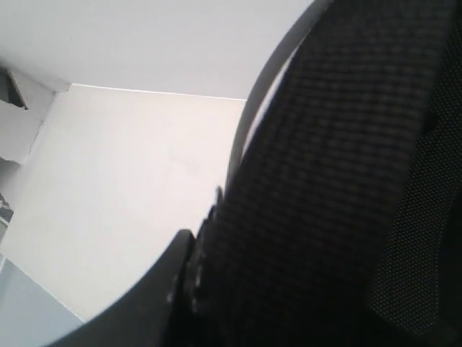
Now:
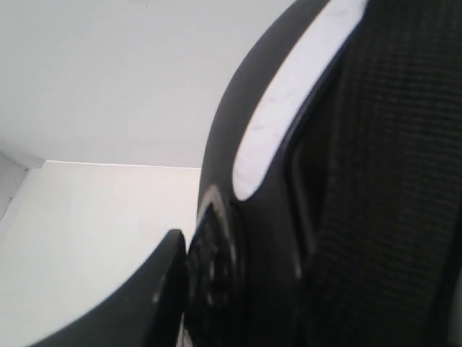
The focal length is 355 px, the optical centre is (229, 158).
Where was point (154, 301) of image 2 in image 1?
on the gripper
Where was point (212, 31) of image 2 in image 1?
out of view
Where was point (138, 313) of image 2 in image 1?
on the gripper
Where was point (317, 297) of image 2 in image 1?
on the gripper
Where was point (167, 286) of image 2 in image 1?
on the gripper
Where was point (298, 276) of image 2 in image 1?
on the gripper
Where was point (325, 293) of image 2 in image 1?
on the gripper
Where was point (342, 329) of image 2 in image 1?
on the gripper
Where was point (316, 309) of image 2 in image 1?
on the gripper
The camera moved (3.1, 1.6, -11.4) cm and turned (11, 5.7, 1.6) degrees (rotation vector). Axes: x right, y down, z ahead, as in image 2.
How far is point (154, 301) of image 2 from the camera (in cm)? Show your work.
In image 1: it moves with the camera, so can't triangulate
Depth ≈ 7.5 cm
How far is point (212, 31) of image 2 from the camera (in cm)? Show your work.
In image 1: out of view, so can't triangulate
Depth ≈ 55.0 cm
